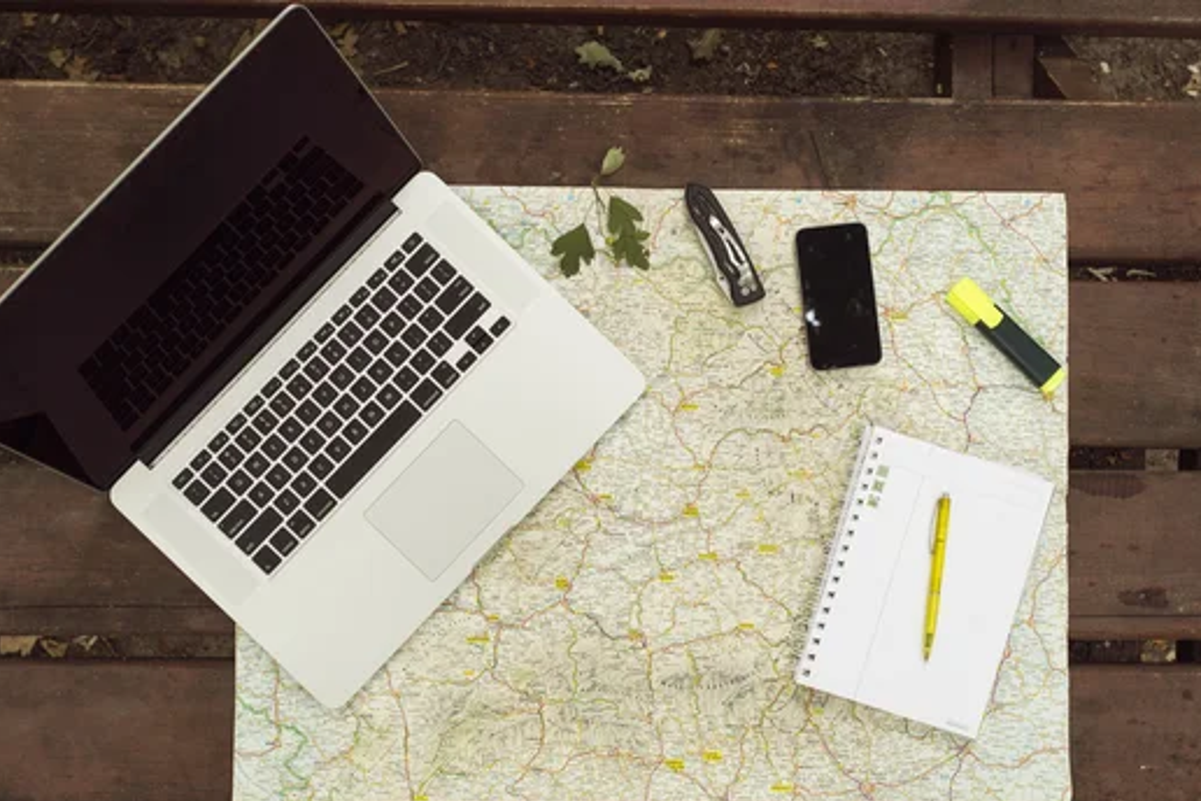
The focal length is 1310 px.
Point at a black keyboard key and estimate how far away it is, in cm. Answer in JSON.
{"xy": [373, 450], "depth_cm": 104.5}
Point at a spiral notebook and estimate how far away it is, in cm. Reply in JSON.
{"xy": [899, 583], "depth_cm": 107.5}
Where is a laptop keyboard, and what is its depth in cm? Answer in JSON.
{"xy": [340, 403], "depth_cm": 104.4}
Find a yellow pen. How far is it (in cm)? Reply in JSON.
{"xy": [936, 569], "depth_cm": 106.7}
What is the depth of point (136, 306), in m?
0.972
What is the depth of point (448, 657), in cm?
107.7
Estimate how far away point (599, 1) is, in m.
1.109
